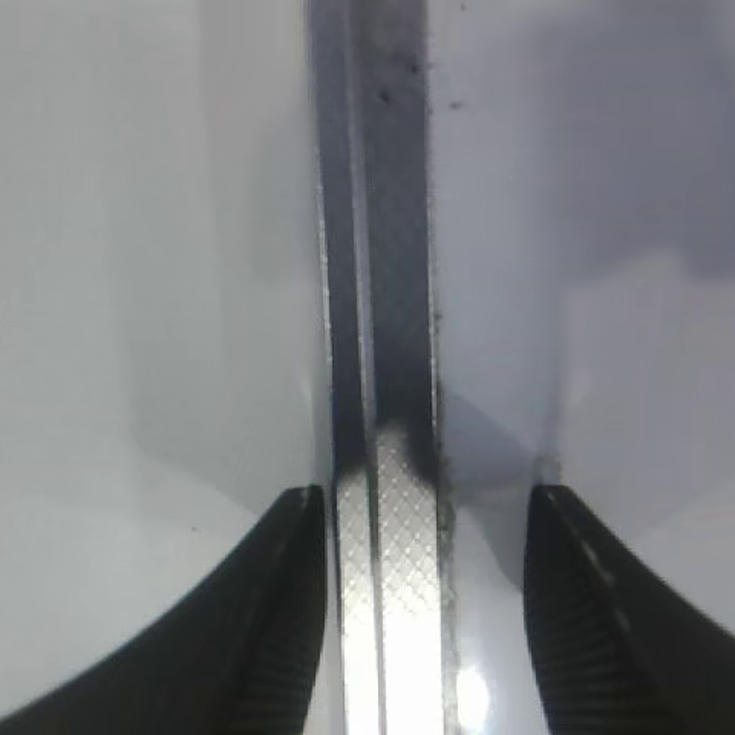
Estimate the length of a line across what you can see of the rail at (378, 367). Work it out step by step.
True span ≈ 1.5 cm
Endpoints: (331, 370), (433, 365)
Apparent span = √((433 - 331)² + (370 - 365)²) = 102 px
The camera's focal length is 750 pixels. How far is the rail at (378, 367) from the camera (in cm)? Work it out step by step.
Depth = focal length × true span / apparent span = 750 × 1.5 / 102 = 11.0 cm
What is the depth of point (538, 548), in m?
0.11
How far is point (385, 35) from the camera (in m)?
0.10
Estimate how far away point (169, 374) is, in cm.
10.7
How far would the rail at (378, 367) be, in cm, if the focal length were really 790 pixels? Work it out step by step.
Depth = focal length × true span / apparent span = 790 × 1.5 / 102 = 11.6 cm
